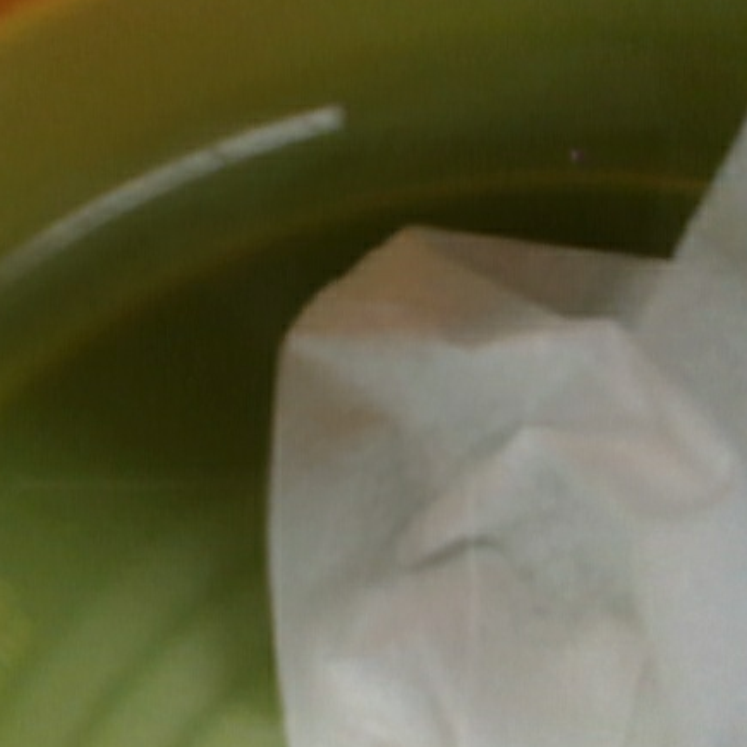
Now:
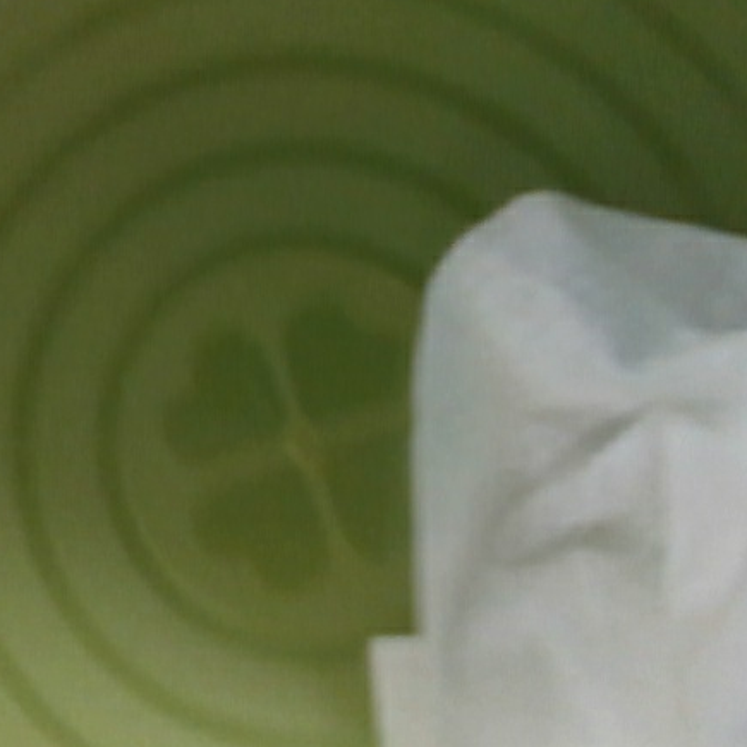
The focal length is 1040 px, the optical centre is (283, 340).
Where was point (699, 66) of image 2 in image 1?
out of view
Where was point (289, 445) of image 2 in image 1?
out of view
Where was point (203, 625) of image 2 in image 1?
out of view
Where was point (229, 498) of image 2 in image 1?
out of view
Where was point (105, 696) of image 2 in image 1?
out of view
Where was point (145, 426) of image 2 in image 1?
out of view
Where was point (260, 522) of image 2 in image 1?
out of view
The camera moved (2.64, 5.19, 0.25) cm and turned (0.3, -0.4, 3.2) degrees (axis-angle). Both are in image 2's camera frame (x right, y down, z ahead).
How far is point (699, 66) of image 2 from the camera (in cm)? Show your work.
Match in image 1: out of view, so can't triangulate
Estimated depth ≈ 8.3 cm
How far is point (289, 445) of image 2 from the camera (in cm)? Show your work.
Match in image 1: out of view, so can't triangulate
Estimated depth ≈ 8.4 cm
